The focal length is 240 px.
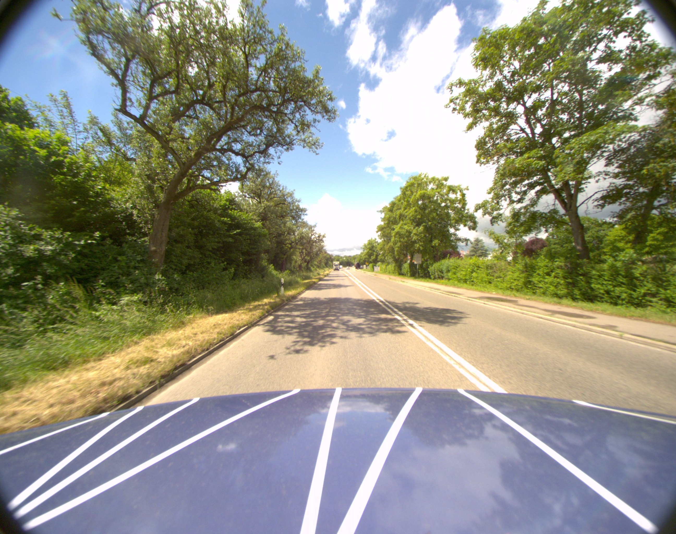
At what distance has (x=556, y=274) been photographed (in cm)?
1094

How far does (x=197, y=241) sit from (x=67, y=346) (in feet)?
29.1

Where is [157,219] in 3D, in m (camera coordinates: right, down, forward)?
(-6.45, -1.76, 8.40)

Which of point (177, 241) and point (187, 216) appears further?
point (187, 216)

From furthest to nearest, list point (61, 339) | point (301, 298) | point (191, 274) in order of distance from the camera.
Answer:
point (301, 298)
point (191, 274)
point (61, 339)

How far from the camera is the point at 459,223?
94.4ft

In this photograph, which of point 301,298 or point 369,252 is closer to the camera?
point 301,298

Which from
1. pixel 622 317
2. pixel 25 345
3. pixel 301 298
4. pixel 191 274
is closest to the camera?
pixel 25 345

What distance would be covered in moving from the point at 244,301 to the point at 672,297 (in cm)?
1510

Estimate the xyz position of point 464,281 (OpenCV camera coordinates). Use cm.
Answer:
(1020, 101, 1929)

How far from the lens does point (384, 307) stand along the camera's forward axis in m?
9.51

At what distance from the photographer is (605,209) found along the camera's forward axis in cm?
1021

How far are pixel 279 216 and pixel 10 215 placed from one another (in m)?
16.1

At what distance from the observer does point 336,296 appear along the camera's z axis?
44.8ft

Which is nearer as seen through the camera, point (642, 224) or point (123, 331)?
point (123, 331)

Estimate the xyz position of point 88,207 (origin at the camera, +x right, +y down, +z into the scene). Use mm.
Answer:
(-9942, -2471, 9424)

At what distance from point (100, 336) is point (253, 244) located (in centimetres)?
1235

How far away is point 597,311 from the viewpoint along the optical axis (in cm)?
806

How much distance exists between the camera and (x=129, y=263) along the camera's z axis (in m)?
7.56

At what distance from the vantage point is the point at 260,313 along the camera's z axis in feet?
26.7

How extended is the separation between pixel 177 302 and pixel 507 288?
1673cm

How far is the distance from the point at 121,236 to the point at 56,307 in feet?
14.9

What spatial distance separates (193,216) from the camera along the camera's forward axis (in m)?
12.1
